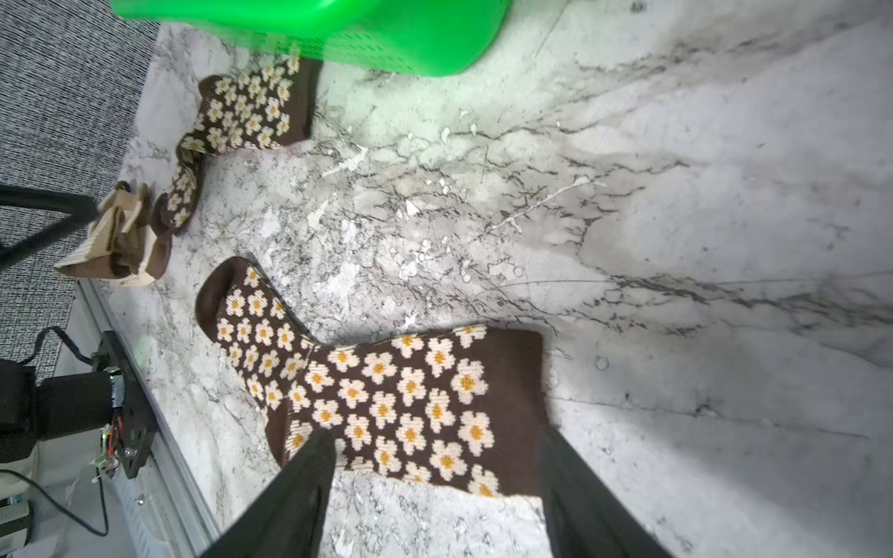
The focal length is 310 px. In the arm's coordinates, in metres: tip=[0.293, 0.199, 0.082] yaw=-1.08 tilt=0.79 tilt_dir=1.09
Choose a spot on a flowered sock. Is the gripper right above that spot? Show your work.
Flowered sock: pixel (429, 405)
Where the gripper would land: (505, 402)
Gap right in the picture ≈ -0.044 m
Gap up in the picture ≈ -0.007 m
Picture right, in the arm's axes = (cos(yaw), sin(yaw)) = (cos(-1.08), sin(-1.08)) = (0.471, -0.882)
Picture up, in the arm's axes = (-sin(yaw), cos(yaw)) = (0.882, 0.471)
Move = gap right · picture right + gap up · picture up = -0.044 · (0.471, -0.882) + (-0.007) · (0.882, 0.471) = (-0.027, 0.036) m
Goal = tip + move = (0.293, 0.199) + (-0.027, 0.036) = (0.266, 0.235) m
Distance to move = √((-0.027)² + 0.036²) = 0.045 m
Lined up (within 0.02 m)? 0.045 ≥ 0.02, so no
